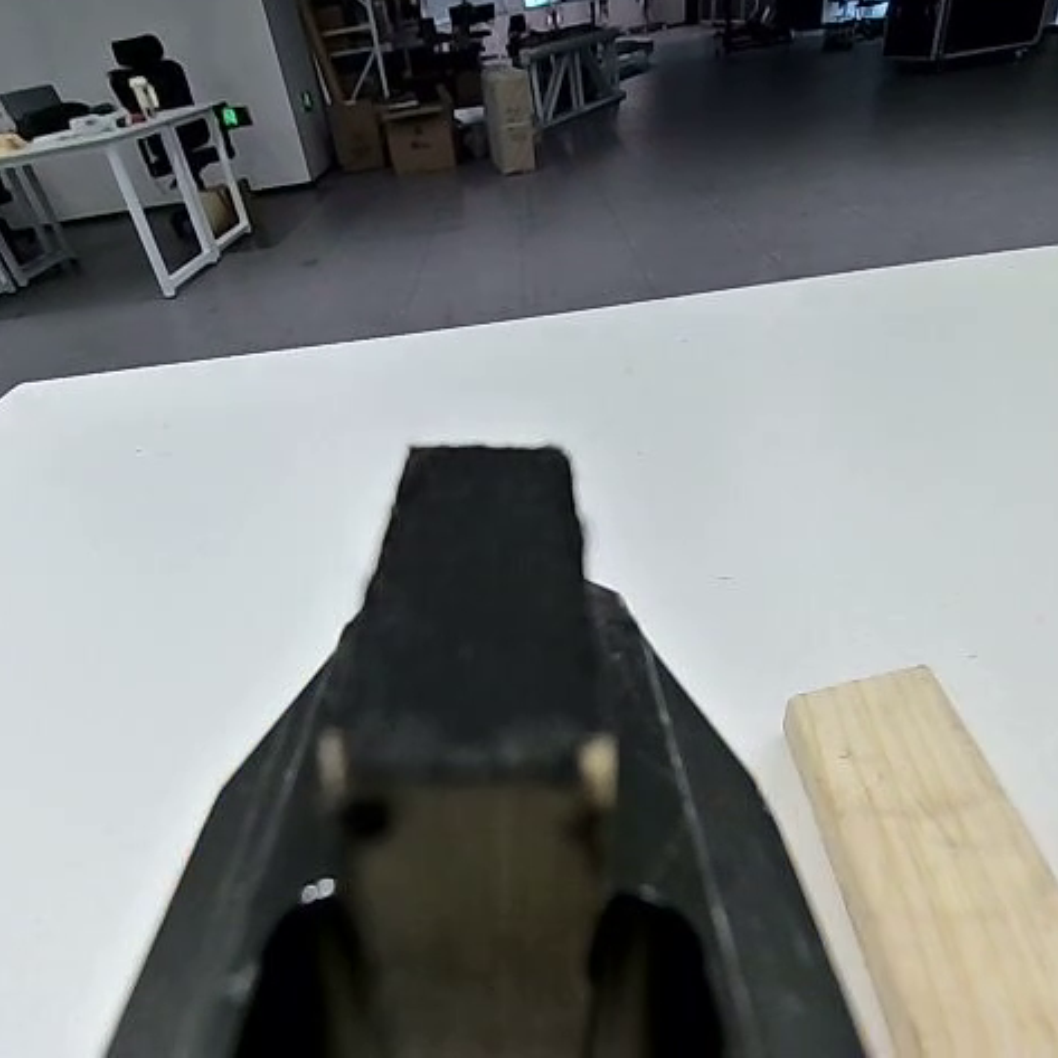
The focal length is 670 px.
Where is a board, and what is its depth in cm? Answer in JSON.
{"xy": [983, 958], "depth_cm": 13.0}
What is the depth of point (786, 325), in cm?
39.6
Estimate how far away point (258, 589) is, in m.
0.284
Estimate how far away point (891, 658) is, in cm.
20.8
